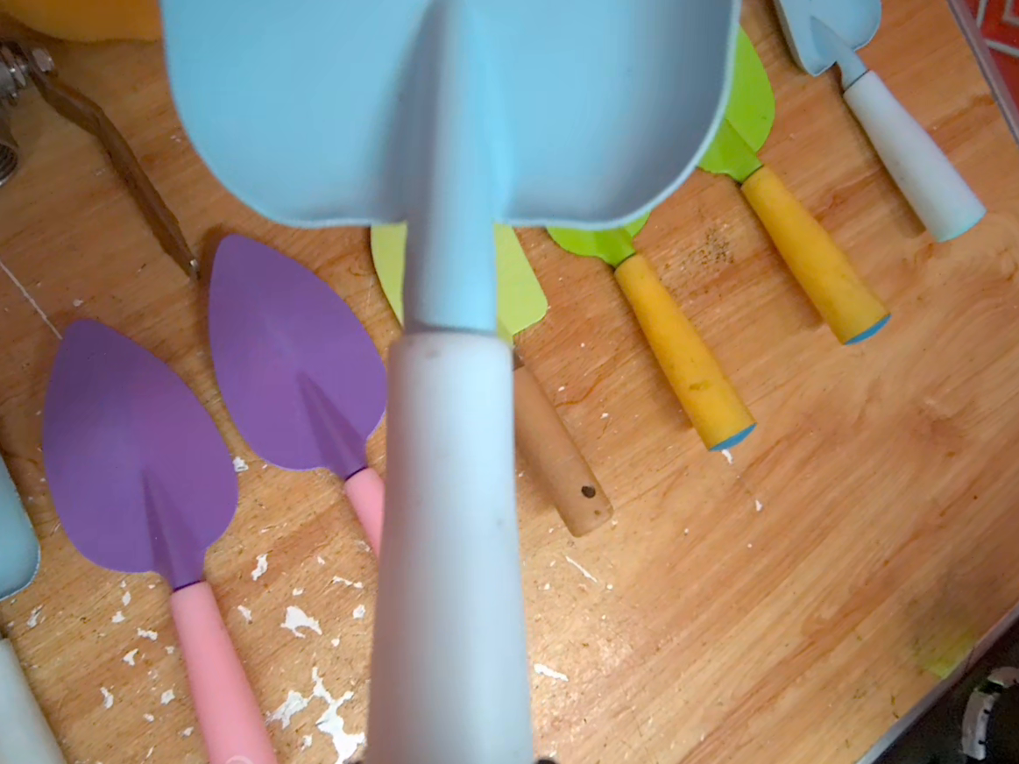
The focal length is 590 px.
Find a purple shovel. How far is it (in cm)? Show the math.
Pixel: (303, 376)
Opposite edges: (243, 435), (375, 347)
Span in pixels = √((375 - 243)² + (435 - 347)²) = 159 px
Real span ≈ 7.2 cm
Distance from the camera = focal length × real span / span in pixels = 590 × 7.2 / 159 = 26.7 cm
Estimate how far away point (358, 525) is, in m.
0.283
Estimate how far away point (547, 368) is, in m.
0.309
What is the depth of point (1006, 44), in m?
0.434
